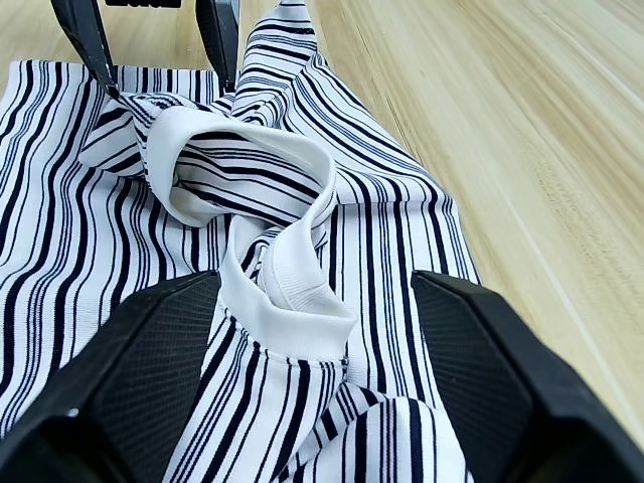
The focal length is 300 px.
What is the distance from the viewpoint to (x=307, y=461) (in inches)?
4.39

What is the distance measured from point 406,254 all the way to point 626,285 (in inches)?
5.40

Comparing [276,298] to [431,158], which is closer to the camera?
[276,298]

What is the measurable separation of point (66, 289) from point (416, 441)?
0.521 ft

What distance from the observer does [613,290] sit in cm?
17.8

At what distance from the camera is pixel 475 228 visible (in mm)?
190

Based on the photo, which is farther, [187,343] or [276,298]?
[276,298]

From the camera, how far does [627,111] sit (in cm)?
28.3

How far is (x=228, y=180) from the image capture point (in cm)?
15.3

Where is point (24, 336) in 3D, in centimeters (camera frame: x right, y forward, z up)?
(-12.1, 12.3, -3.3)

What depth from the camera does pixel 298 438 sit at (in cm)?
11.5

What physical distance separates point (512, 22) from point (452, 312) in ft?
1.504

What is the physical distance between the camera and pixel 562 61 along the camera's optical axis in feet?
1.057

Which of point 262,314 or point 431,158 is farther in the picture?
point 431,158

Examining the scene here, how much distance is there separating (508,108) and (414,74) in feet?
0.292

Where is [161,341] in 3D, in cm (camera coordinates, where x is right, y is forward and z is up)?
(-3.5, 6.6, -1.9)

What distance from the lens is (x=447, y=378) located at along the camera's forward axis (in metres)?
0.077
